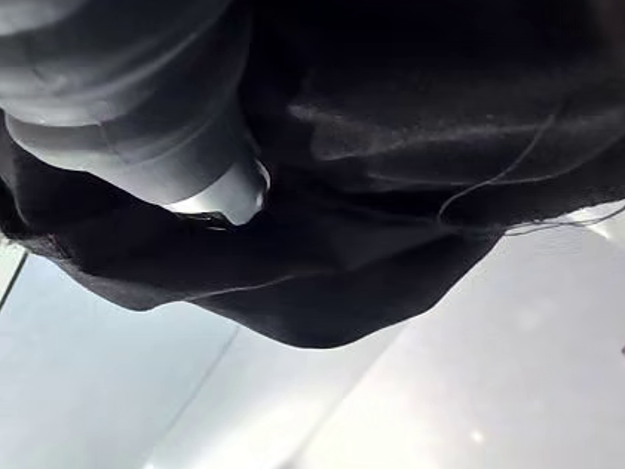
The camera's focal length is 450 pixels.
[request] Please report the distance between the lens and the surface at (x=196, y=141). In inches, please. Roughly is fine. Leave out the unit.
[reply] 2
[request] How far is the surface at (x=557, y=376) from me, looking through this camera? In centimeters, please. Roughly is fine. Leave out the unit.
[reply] 122
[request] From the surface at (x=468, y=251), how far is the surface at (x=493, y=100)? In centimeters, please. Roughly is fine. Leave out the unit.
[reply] 6
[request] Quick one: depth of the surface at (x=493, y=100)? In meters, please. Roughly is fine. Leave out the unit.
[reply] 0.07
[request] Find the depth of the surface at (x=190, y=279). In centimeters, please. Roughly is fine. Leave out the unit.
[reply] 10
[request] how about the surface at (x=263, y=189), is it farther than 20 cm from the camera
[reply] no
